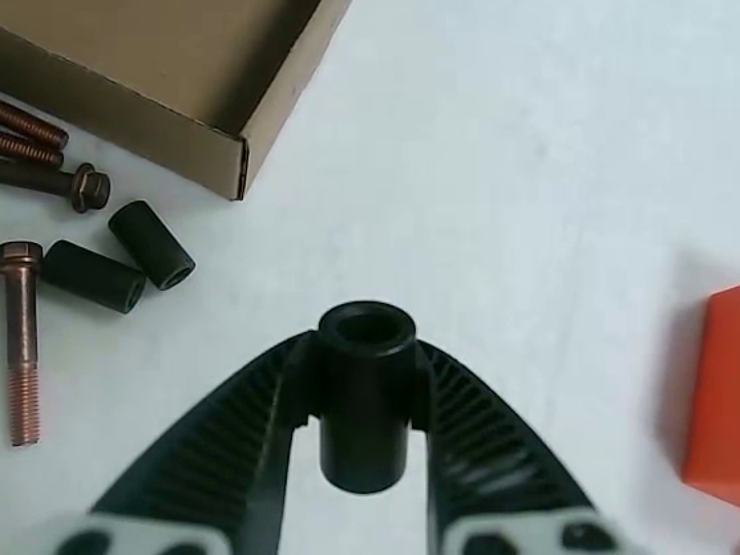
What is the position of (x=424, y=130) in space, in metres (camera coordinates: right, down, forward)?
(0.027, -0.074, 0.300)

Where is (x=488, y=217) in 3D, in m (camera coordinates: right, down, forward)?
(0.058, -0.030, 0.293)

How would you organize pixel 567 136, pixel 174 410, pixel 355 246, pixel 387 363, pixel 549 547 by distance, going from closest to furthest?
pixel 549 547 < pixel 387 363 < pixel 174 410 < pixel 355 246 < pixel 567 136

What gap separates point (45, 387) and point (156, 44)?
15.8cm

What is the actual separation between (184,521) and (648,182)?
12.12 inches

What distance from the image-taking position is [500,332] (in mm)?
276

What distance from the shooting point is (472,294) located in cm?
27.8

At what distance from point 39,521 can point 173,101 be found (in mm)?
176

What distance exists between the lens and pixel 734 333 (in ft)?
0.920

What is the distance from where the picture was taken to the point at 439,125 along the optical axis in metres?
0.303

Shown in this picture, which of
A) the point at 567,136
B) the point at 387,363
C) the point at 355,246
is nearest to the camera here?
the point at 387,363

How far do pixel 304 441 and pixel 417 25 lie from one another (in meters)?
0.220

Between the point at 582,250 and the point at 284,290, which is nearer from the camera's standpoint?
the point at 284,290

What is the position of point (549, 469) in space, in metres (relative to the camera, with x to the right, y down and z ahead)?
(0.028, 0.029, 0.092)

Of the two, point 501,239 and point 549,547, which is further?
point 501,239

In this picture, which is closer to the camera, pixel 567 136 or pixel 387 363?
pixel 387 363

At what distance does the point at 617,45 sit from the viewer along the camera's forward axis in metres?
0.345

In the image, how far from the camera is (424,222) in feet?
0.932

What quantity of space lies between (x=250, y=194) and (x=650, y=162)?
0.708ft

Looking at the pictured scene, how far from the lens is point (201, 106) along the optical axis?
0.895ft

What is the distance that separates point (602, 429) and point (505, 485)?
206 millimetres

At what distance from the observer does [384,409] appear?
0.127 m

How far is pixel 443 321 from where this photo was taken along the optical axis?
27.1 centimetres
